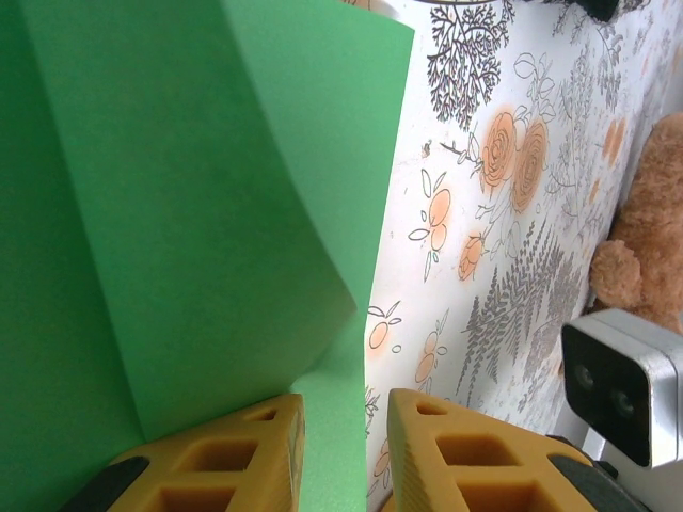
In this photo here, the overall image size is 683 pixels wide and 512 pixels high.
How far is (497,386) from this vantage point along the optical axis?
0.823 feet

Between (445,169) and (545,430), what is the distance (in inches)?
20.00

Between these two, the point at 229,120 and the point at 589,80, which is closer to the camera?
the point at 229,120

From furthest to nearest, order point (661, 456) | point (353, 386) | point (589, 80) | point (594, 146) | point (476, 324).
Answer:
point (594, 146) → point (589, 80) → point (476, 324) → point (661, 456) → point (353, 386)

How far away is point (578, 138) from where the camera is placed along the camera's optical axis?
23.5 centimetres

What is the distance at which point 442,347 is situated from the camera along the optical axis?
161 mm

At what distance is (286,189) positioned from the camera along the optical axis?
7.3 cm

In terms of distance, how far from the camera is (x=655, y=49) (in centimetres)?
35.4

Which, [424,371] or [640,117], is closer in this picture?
[424,371]

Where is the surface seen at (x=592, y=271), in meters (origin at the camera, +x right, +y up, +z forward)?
(0.256, -0.015, 0.417)

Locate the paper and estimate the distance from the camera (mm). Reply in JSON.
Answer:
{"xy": [160, 214], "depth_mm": 58}

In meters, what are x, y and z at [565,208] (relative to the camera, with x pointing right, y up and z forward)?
(0.140, 0.029, 0.256)

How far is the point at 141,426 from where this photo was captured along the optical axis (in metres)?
0.066

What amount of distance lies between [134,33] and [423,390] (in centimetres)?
14.5

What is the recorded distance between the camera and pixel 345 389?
10.3 cm

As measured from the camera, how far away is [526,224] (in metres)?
0.202

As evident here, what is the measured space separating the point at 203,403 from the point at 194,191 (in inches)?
1.49

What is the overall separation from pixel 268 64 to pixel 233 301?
1.51 inches
